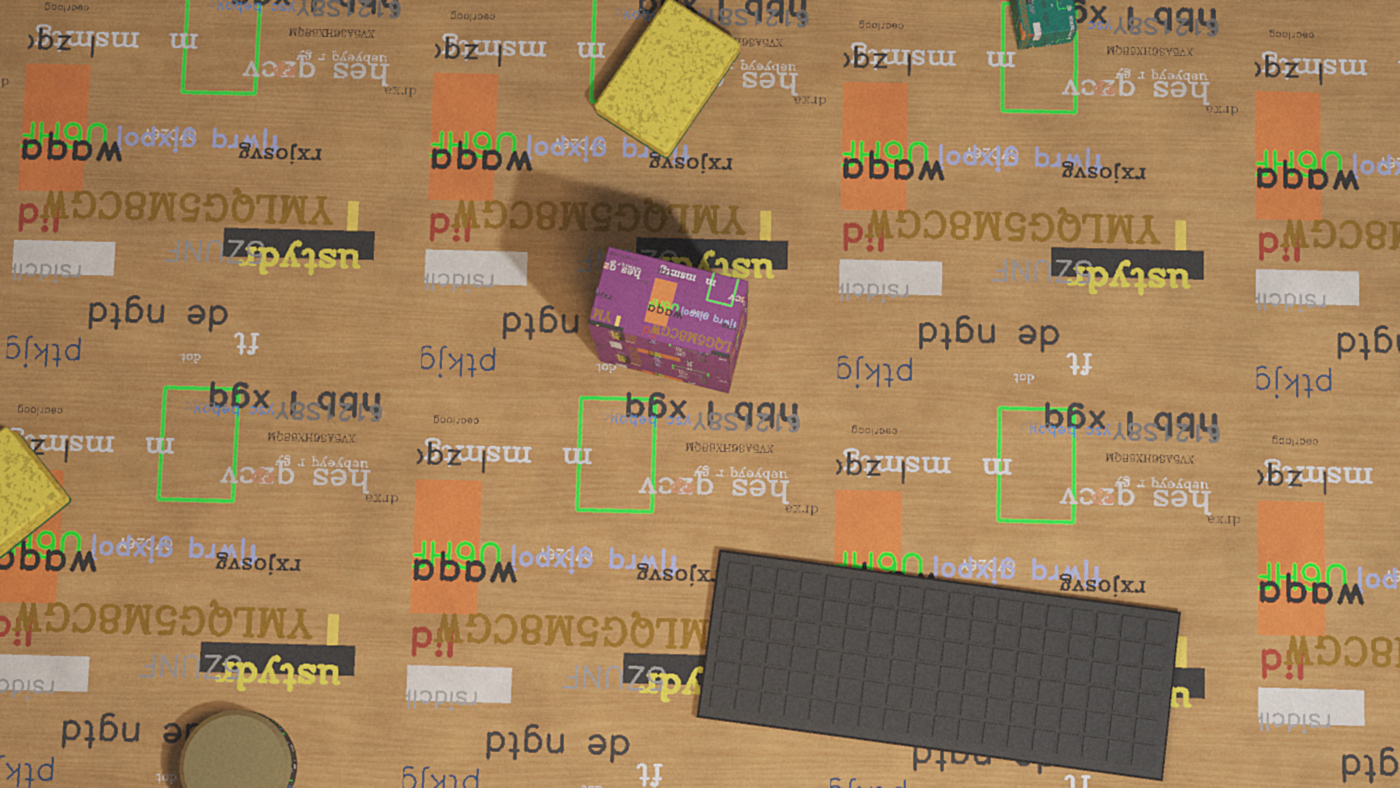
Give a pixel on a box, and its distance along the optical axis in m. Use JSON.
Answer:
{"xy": [669, 319], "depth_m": 1.806}

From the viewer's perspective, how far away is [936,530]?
6.404 feet

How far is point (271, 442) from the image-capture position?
196.9cm

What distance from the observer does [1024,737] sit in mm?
1911

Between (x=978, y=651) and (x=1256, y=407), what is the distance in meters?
0.293

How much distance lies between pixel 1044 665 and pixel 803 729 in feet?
0.625

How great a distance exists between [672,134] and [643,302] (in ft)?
0.716

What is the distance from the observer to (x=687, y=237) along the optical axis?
198.9 cm

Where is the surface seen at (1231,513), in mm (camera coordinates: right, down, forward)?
(413, 93, 1951)

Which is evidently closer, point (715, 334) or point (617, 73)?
point (715, 334)

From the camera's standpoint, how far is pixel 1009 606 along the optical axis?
192.5 centimetres

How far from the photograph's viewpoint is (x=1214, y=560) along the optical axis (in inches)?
76.60

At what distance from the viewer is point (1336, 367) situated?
1.967m

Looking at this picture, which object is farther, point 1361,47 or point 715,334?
point 1361,47

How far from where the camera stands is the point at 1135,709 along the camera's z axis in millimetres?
1916

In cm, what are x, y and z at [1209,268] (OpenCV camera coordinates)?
(40.2, -9.9, 198.0)

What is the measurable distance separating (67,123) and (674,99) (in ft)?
1.598

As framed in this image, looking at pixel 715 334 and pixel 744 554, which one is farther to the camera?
pixel 744 554
